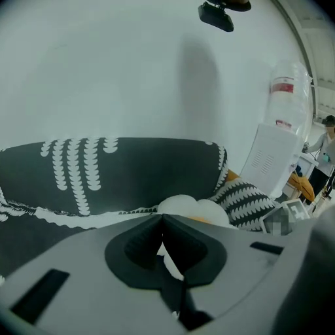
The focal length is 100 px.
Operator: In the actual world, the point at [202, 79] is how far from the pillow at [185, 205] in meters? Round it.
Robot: Approx. 0.51 m.
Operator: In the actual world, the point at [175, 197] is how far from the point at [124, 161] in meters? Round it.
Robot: Approx. 0.24 m.
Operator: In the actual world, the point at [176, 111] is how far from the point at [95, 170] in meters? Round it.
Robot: Approx. 0.37 m.
